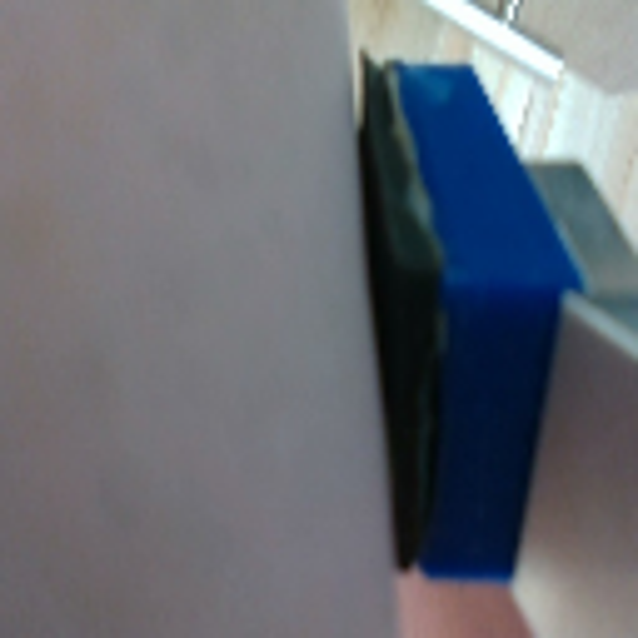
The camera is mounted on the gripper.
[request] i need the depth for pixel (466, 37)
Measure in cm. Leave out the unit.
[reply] 62.7
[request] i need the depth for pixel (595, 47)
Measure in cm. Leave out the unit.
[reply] 64.3
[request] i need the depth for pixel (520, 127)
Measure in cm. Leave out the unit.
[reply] 64.3
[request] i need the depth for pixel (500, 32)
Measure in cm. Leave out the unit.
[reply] 63.0
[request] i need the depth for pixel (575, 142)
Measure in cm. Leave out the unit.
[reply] 65.1
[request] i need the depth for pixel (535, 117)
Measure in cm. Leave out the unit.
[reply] 64.3
